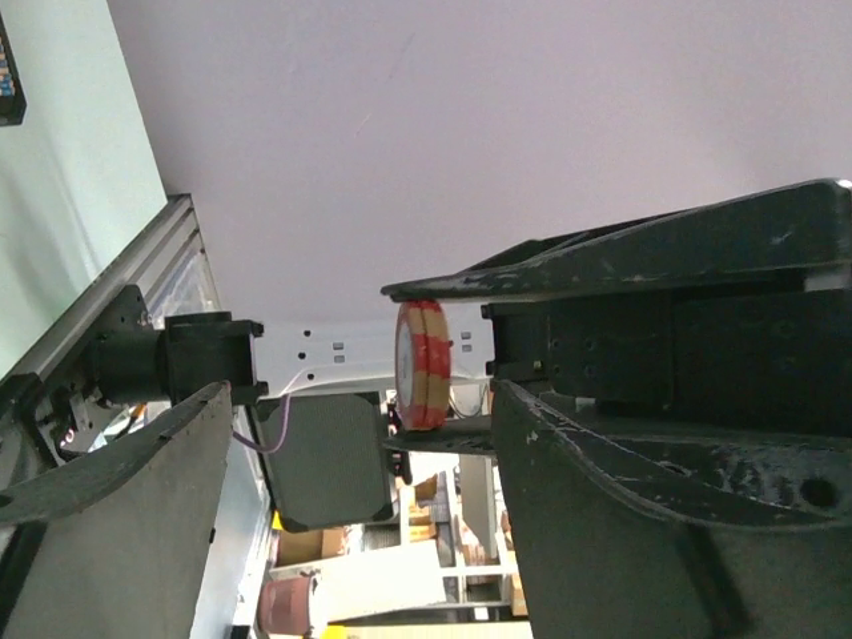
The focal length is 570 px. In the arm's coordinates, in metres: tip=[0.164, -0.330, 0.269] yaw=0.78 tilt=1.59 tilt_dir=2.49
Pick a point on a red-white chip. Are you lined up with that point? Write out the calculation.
Red-white chip: at (422, 349)
Where the gripper would land, going straight down: (360, 393)
Offset right in the image ≈ 0.003 m
Offset up in the image ≈ 0.016 m
Image right, in the arm's axes = (cos(yaw), sin(yaw)) = (cos(0.78), sin(0.78)) = (0.711, 0.703)
Image up, in the arm's axes = (-sin(yaw), cos(yaw)) = (-0.703, 0.711)
Move = offset right × image right + offset up × image up = 0.003 × (0.711, 0.703) + 0.016 × (-0.703, 0.711) = (-0.009, 0.013) m
New position = tip + move = (0.164, -0.330) + (-0.009, 0.013) = (0.155, -0.317) m
Length of the move = √((-0.009)² + 0.013²) = 0.016 m
Lined up (within 0.02 m)? 0.016 < 0.02, so yes
